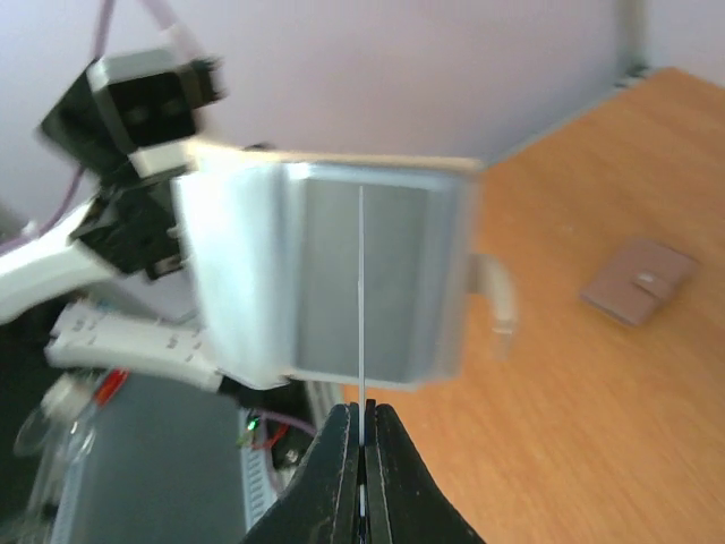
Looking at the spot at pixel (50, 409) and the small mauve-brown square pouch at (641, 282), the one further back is the spot at pixel (50, 409).
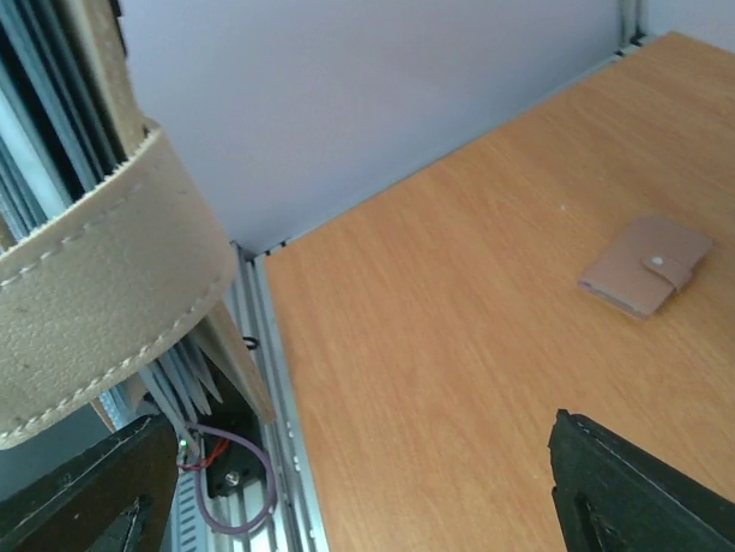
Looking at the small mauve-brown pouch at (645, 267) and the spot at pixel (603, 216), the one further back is the spot at pixel (603, 216).
